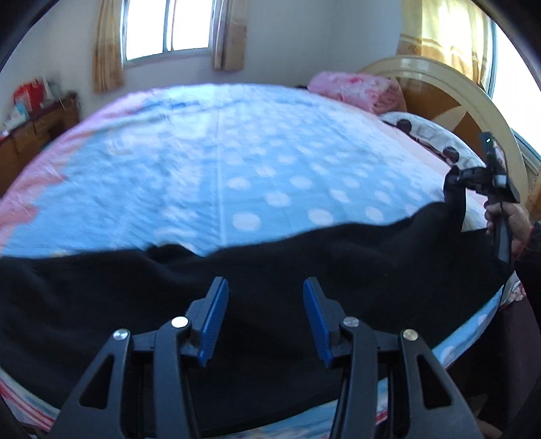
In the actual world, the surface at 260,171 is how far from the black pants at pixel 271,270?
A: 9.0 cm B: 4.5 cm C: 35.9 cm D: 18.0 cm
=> D
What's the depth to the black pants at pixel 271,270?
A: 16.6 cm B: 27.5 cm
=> A
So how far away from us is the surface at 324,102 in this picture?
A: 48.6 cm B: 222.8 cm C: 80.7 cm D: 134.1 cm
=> C
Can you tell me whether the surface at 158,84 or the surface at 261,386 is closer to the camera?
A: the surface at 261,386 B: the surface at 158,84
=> A
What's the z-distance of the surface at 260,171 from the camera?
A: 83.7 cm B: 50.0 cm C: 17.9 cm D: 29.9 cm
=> D
